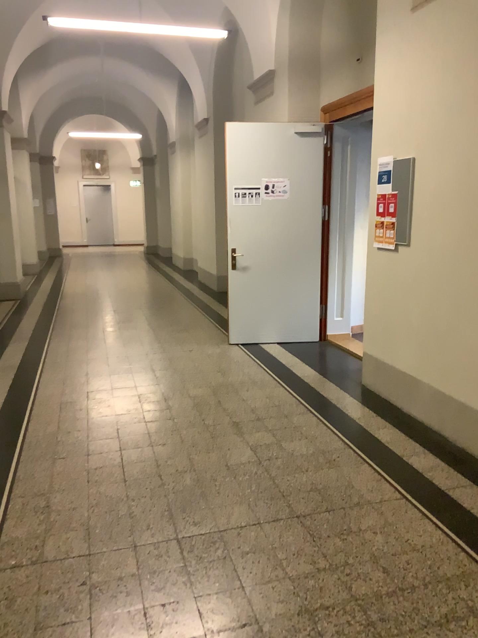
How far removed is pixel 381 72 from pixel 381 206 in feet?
3.31

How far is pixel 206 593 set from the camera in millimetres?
2125

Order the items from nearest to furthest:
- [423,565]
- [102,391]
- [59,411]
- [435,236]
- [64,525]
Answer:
1. [423,565]
2. [64,525]
3. [435,236]
4. [59,411]
5. [102,391]

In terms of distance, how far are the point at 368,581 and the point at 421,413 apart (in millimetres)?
1810

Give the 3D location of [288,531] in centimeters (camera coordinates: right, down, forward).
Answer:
(24, 104, 253)

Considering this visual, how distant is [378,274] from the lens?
4133 mm

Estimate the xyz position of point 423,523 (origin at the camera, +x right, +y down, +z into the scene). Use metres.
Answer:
(0.90, 1.02, 2.57)

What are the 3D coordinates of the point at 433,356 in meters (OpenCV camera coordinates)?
(1.33, 0.30, 3.60)

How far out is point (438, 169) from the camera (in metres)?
3.41

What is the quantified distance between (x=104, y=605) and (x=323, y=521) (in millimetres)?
1091

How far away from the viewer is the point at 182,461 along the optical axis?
3.23 m

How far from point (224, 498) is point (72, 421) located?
1.52 m

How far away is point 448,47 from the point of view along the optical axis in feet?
10.6

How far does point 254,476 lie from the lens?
3.05 m

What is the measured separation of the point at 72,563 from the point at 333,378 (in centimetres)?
287

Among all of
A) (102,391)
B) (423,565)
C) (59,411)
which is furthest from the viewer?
(102,391)

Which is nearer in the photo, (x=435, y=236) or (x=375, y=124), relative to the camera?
(x=435, y=236)

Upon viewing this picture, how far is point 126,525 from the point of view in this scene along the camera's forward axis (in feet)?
8.44

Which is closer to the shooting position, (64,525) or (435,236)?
(64,525)

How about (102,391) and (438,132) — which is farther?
(102,391)

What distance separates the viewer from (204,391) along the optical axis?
4.43 m

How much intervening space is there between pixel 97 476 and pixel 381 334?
239 cm

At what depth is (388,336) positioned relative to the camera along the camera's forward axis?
13.5ft
